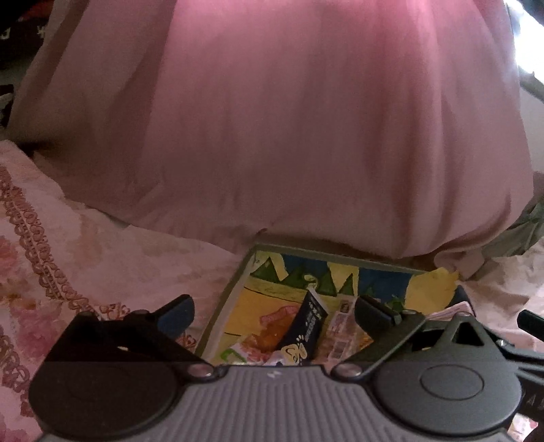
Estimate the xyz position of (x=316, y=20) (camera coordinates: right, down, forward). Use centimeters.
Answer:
(8.7, -45.3, 38.1)

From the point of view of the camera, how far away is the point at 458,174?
0.355 metres

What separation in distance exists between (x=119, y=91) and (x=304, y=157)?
20.62 inches

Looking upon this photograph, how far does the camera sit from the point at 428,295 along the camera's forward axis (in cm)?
35.4

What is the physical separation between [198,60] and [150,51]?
0.189m

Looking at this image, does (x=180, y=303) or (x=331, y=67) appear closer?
(x=180, y=303)

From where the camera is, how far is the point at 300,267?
406 millimetres

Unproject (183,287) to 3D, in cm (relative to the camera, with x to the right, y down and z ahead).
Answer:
(-12.3, 6.9, 31.9)

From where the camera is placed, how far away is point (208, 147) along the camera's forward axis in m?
0.508

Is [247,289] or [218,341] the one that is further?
[247,289]

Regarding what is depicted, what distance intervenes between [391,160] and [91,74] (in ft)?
2.414

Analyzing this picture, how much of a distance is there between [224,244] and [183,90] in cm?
33.5

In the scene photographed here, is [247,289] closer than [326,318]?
No

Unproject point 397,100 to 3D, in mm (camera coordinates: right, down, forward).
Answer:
(210, -233, 352)

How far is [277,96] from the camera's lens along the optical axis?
45.8 cm

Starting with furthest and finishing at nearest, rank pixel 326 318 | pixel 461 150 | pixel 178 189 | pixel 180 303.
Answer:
1. pixel 178 189
2. pixel 461 150
3. pixel 326 318
4. pixel 180 303

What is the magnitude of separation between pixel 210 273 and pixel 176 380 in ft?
1.019

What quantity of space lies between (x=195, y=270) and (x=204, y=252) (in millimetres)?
48

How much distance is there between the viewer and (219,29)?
37.2 cm

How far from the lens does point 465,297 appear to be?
30.4 centimetres

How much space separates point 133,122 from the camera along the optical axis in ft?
1.653

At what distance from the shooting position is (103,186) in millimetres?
578

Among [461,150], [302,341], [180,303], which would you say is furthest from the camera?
[461,150]
